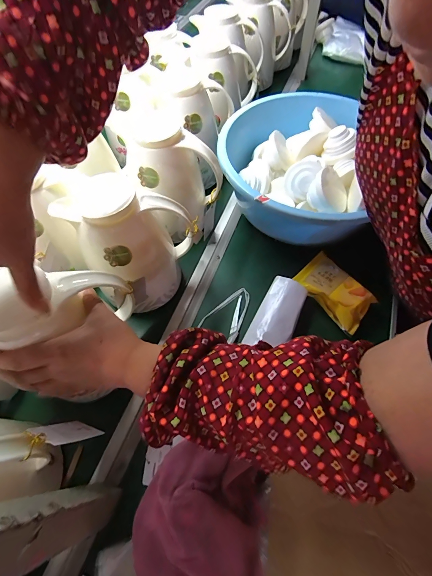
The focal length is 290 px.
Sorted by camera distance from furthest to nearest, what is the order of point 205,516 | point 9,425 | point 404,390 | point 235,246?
1. point 235,246
2. point 9,425
3. point 205,516
4. point 404,390

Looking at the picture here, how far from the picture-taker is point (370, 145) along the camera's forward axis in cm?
29.7

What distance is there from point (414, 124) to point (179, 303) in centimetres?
42.2

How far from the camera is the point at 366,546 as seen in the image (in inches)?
12.85

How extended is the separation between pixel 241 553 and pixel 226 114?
80.5 cm

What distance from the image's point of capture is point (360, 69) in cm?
104.6

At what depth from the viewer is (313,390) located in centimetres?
20.9

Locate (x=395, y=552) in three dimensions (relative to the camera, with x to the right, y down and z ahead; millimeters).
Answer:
(193, 285, 309)

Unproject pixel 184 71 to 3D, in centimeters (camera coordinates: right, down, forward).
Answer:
(-6.9, -46.9, 62.2)

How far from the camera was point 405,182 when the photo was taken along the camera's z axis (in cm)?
26.6

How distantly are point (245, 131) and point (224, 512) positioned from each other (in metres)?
0.712

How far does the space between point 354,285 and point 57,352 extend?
0.455 metres

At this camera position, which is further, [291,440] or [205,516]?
[205,516]

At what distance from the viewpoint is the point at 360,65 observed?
1.029 metres

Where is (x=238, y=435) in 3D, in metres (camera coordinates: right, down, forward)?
(0.019, 0.129, 0.250)

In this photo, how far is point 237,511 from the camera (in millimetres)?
360

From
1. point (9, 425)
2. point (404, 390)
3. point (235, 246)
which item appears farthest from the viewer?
point (235, 246)

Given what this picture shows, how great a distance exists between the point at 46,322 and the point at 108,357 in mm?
80

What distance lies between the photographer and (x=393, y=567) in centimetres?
30.1

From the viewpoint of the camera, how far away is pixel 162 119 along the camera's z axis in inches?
21.82

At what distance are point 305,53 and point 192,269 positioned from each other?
843 mm

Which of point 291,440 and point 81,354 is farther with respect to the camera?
point 81,354

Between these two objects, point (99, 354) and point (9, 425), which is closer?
point (99, 354)
